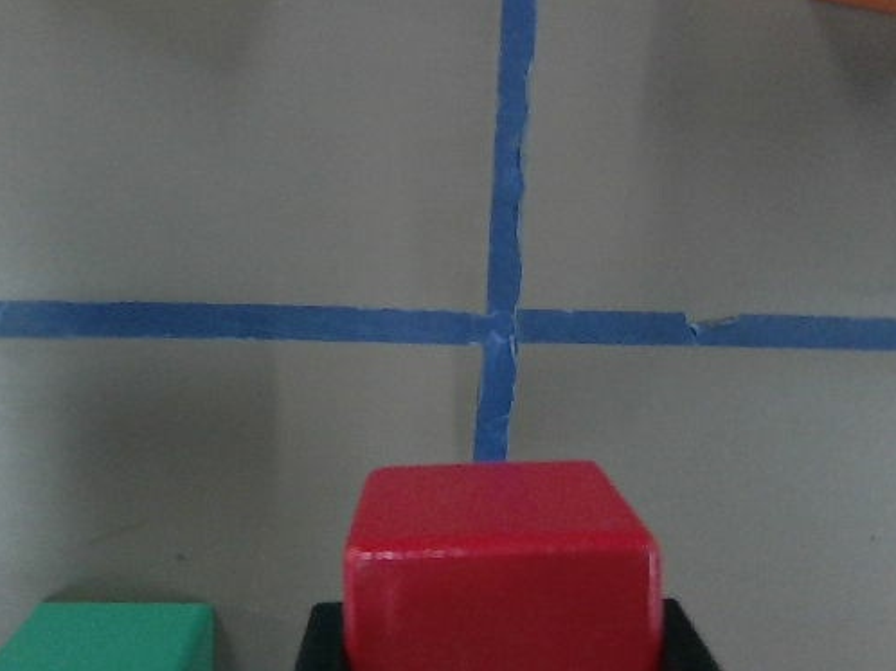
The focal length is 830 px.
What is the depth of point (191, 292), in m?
0.229
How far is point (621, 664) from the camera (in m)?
0.127
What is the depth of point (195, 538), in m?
0.238
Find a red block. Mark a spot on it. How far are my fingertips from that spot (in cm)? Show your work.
Where the fingertips would meet: pixel (492, 646), depth: about 16.0 cm
Red block: pixel (504, 603), depth: about 12.6 cm
Ahead = object depth - fingertip depth = 12.6 - 16.0 = -3.4 cm
Right of the fingertips: about -0.1 cm
Down from the fingertips: about -1.9 cm
Total distance = sqrt(ahead^2 + right^2 + down^2) = sqrt((-3.4)^2 + (-0.1)^2 + (-1.9)^2) = 3.9 cm
